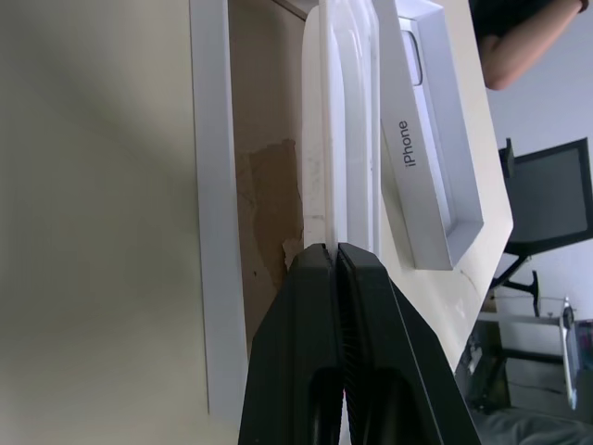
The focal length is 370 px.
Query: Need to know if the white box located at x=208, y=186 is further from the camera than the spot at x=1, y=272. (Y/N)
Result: Y
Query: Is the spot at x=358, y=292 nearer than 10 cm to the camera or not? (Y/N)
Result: Y
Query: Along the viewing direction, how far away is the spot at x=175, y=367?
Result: That's 11.5 cm.
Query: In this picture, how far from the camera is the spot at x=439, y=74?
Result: I'd say 29.4 cm.
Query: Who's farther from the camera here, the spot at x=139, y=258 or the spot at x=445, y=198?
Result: Farther: the spot at x=445, y=198
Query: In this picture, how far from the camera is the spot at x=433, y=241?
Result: It's roughly 25.3 cm from the lens.
